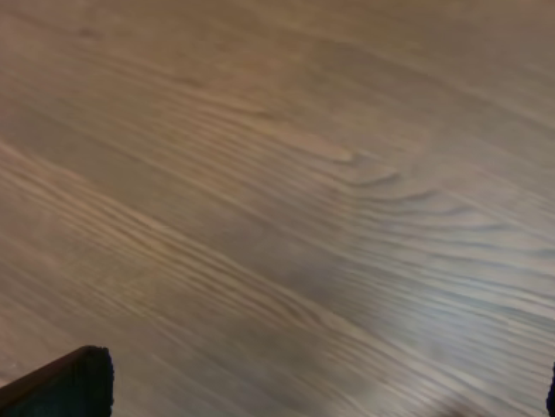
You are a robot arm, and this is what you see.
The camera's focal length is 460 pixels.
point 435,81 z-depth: 0.374 m
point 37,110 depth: 0.424 m
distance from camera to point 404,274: 0.350 m
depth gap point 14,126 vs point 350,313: 0.073 m
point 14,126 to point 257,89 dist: 0.215 m
